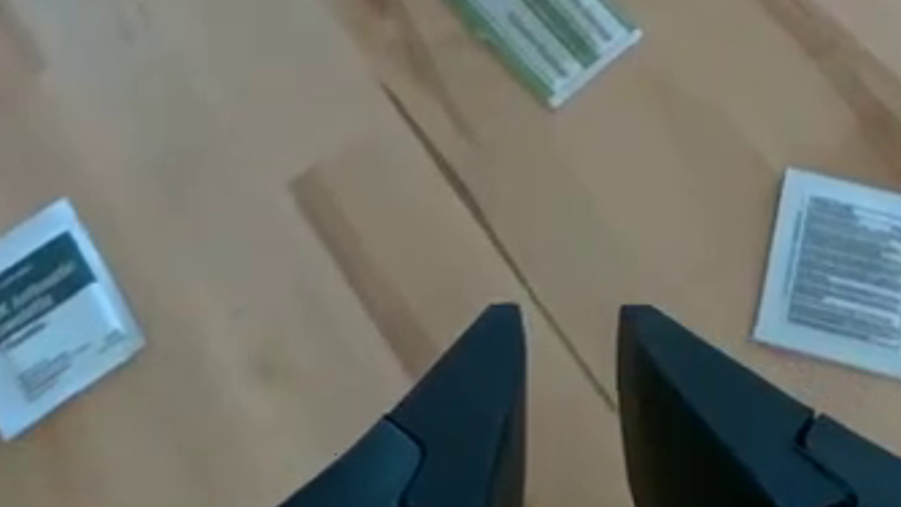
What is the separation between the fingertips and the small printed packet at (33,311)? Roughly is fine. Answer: 9 inches
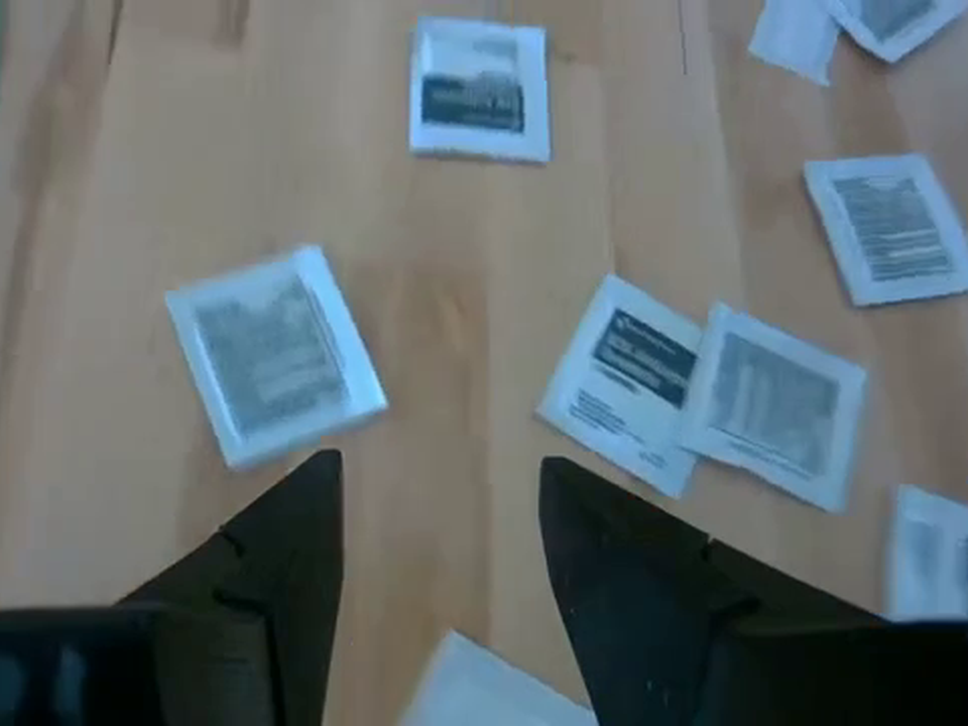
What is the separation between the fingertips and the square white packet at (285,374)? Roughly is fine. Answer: 4 inches
